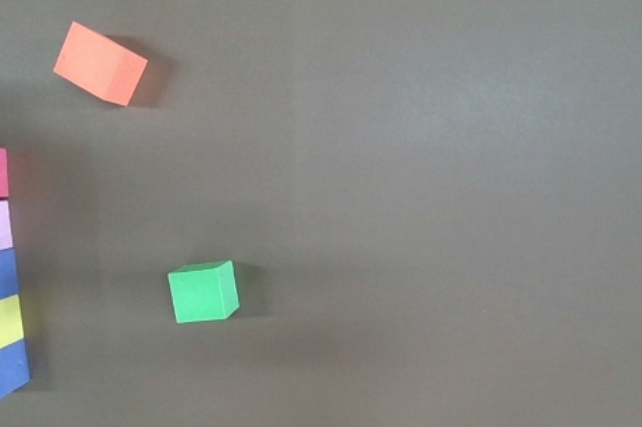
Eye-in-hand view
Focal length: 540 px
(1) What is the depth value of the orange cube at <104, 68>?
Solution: 576 mm
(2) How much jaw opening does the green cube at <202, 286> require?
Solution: 75 mm
